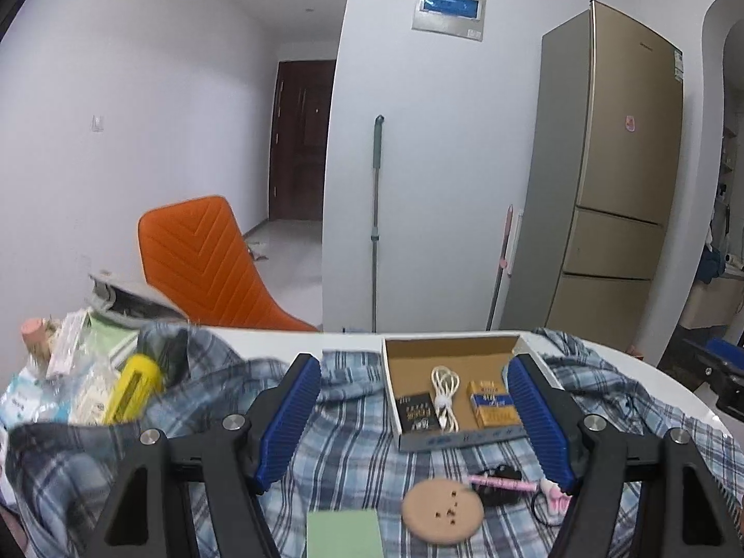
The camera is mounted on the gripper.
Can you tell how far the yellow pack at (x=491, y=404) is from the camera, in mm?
About 398 millimeters

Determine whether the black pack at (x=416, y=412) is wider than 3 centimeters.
Yes

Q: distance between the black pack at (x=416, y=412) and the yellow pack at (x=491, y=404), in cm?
About 10.7 centimeters

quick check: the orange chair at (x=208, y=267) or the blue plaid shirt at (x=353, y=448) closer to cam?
The blue plaid shirt

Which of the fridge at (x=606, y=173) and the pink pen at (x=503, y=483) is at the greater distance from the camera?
The fridge

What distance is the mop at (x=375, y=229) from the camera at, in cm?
About 145.0 centimeters

